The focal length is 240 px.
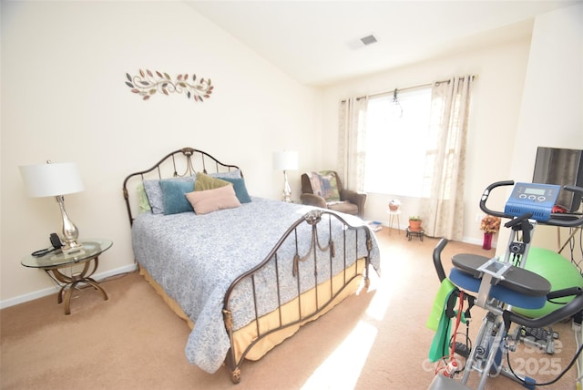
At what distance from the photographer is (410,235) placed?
11.2 feet

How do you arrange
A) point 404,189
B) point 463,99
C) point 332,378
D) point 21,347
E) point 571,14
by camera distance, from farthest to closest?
point 404,189, point 463,99, point 571,14, point 21,347, point 332,378

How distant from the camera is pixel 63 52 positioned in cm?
214

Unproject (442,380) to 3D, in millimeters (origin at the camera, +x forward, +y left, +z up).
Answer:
(1036, -663, -815)

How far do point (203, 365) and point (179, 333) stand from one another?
0.72m

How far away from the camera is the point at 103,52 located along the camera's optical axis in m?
2.32

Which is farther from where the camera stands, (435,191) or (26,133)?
(435,191)

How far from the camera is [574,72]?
6.62 ft

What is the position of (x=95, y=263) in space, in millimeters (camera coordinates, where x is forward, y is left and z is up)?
(2371, 1975, -692)

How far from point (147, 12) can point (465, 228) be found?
15.2 ft

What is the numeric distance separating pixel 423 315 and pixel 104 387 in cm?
217

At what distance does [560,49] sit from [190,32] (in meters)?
3.71

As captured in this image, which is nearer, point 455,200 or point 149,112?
point 149,112

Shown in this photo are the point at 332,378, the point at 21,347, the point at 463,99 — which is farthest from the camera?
the point at 463,99

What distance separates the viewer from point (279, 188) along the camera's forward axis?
4062 millimetres

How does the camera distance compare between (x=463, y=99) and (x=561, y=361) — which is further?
(x=463, y=99)

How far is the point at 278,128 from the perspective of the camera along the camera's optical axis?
3900mm

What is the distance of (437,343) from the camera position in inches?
41.3

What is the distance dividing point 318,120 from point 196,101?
234cm

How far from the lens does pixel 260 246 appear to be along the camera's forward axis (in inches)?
60.5

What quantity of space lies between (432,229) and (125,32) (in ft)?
14.4

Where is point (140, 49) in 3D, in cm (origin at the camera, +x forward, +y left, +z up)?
(252, 161, 155)

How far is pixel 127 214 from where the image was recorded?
2627 mm
